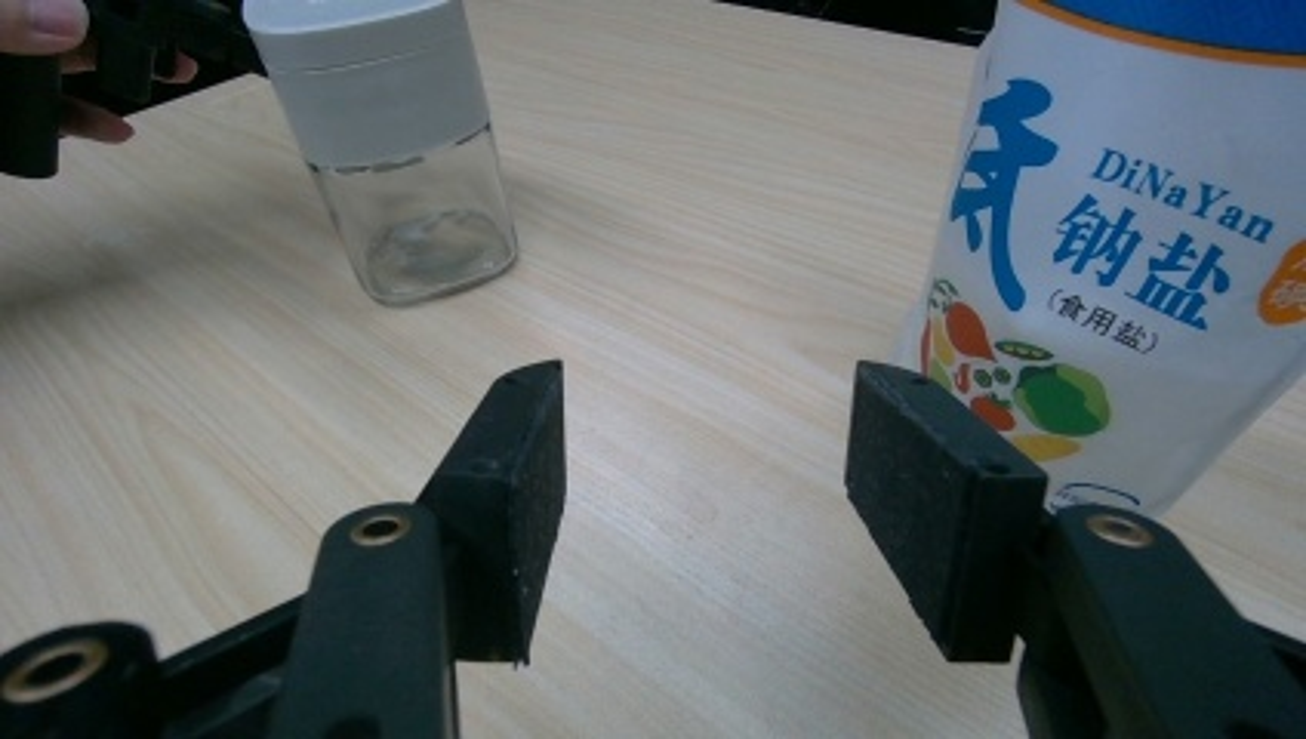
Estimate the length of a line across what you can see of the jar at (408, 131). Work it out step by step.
Actual span ≈ 7.3 cm
Opposite edges: (304, 160), (488, 109)
Apparent span = √((488 − 304)² + (160 − 109)²) = 191 px
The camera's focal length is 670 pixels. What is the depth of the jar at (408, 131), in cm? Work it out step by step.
Distance = focal length × actual span ÷ apparent span = 670 × 7.3 ÷ 191 = 25.6 cm
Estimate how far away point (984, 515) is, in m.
0.071
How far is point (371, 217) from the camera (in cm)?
26.4
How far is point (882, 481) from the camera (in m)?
0.093
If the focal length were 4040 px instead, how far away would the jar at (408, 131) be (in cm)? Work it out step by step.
Distance = focal length × actual span ÷ apparent span = 4040 × 7.3 ÷ 191 = 154.4 cm
